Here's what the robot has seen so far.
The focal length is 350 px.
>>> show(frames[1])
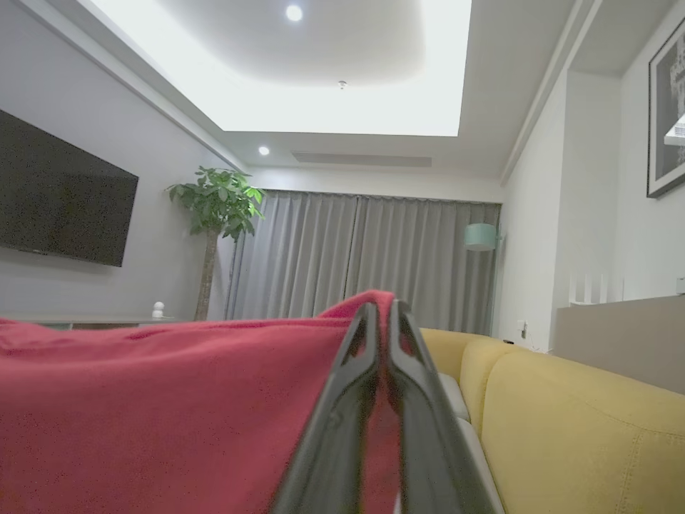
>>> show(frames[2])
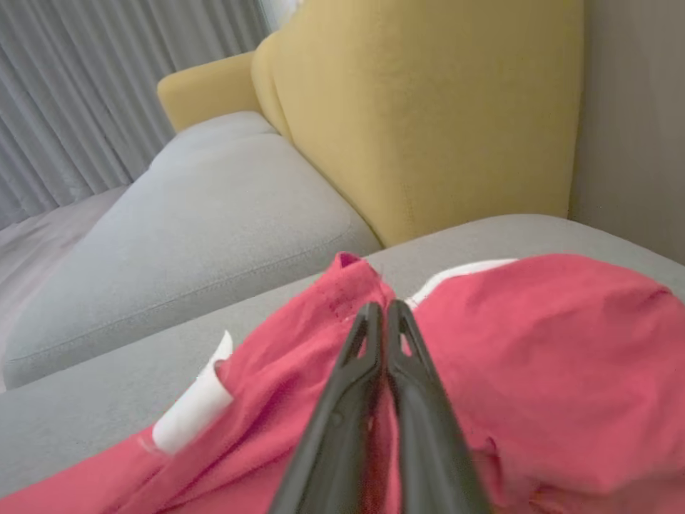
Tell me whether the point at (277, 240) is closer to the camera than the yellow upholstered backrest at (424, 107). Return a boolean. False
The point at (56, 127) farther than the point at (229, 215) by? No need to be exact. Around 8 ft, I think.
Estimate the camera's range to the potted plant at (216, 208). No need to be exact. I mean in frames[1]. It's roughly 11 ft from the lens.
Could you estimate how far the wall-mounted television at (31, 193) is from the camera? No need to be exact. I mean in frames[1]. It's about 7 ft away.
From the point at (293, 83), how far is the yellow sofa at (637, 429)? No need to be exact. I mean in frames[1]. 10 ft or so.
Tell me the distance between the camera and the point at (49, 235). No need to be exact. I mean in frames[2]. Looks like 8 ft.
